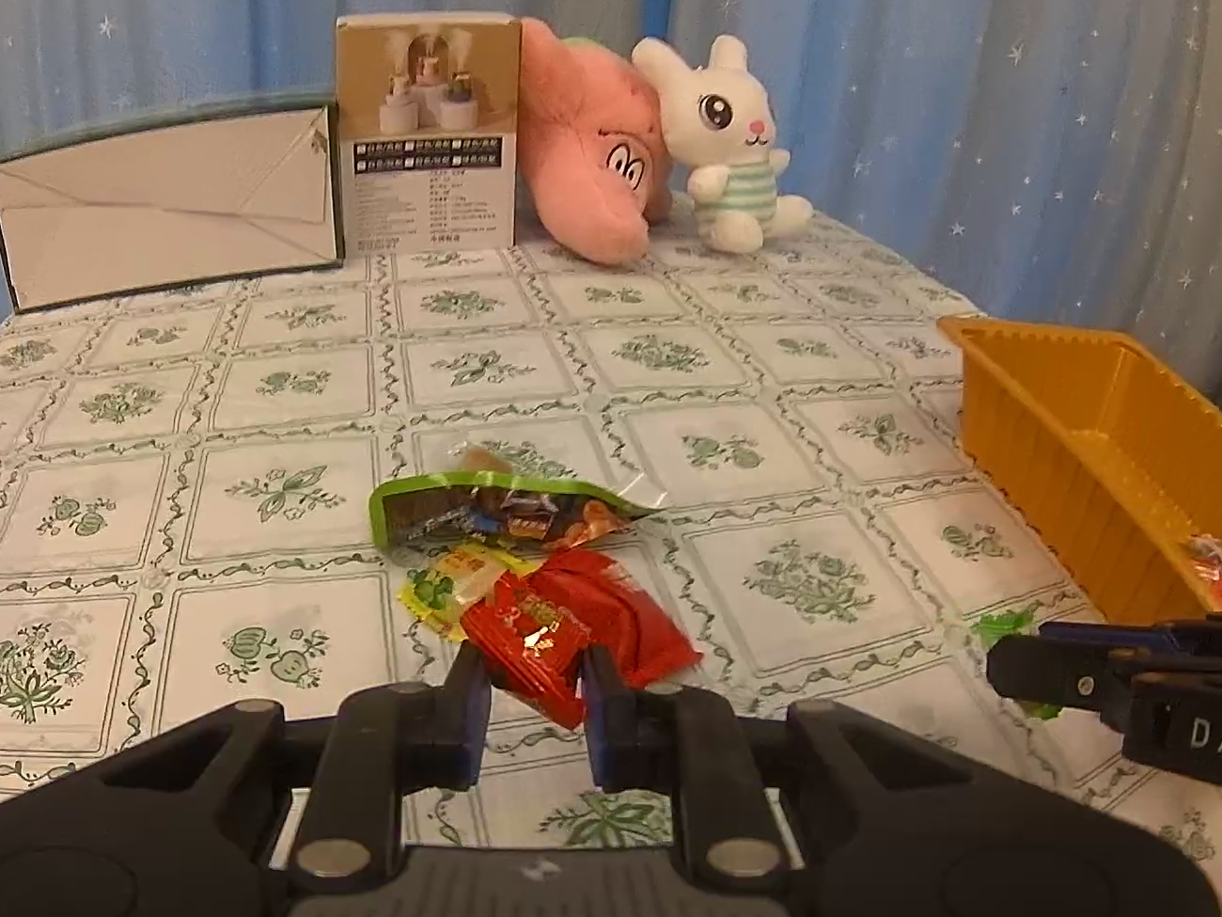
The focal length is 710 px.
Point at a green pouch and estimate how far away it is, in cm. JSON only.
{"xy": [501, 511], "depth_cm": 25.4}
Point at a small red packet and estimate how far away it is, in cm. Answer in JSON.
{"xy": [534, 644], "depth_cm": 14.0}
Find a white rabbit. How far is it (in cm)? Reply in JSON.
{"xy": [732, 145], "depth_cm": 49.2}
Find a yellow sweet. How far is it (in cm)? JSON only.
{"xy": [455, 584], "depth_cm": 24.0}
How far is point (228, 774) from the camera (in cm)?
7.2
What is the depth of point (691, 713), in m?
0.094
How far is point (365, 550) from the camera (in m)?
0.265
